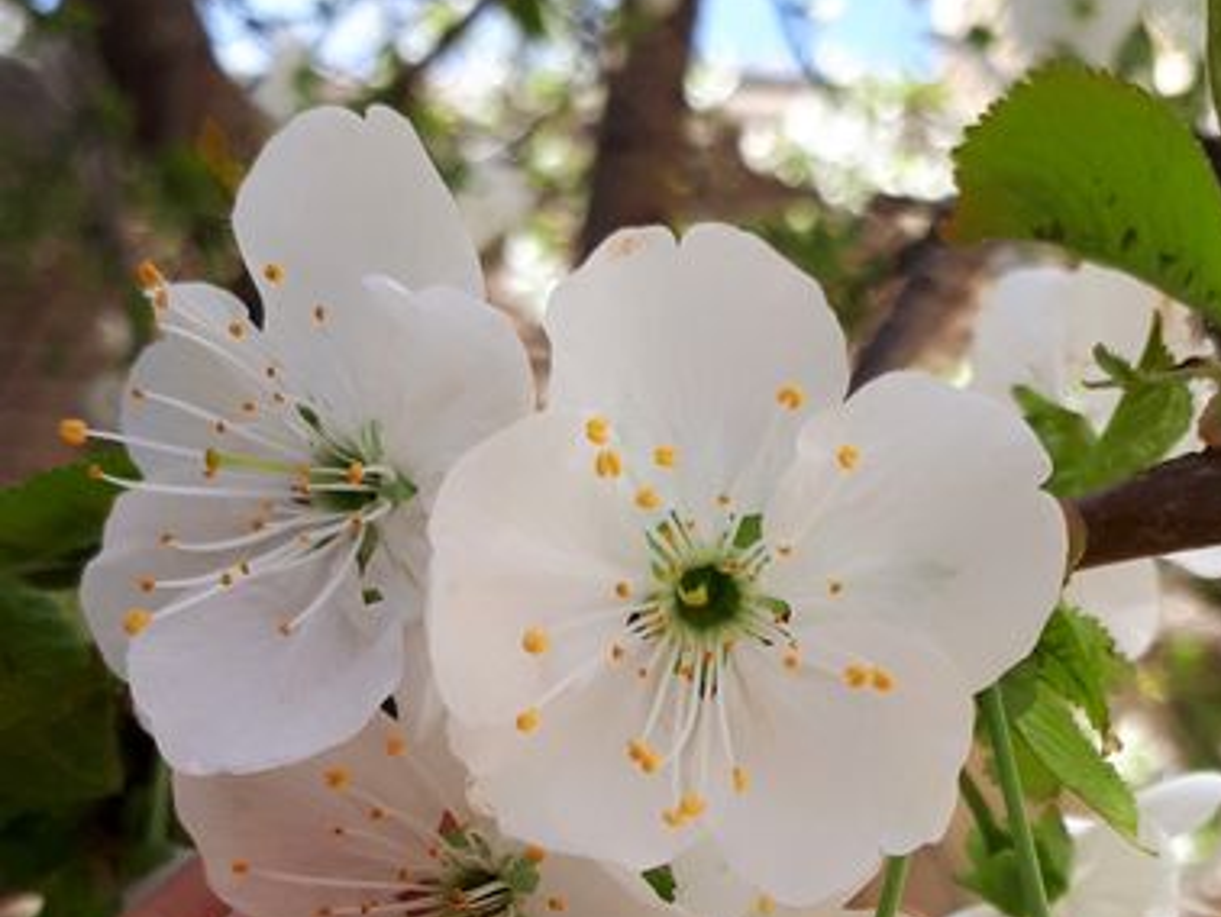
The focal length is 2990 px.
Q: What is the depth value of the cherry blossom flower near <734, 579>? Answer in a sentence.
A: Relative to the camera, the cherry blossom flower near <734, 579> sits at a depth of 12.9 cm.
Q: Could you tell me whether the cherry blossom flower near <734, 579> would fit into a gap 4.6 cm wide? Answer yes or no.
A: yes
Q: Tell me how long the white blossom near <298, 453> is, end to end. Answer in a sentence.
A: The length of the white blossom near <298, 453> is about 2.9 cm.
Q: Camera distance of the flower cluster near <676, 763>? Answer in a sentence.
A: By my estimate, the flower cluster near <676, 763> is 12.4 cm from the camera.
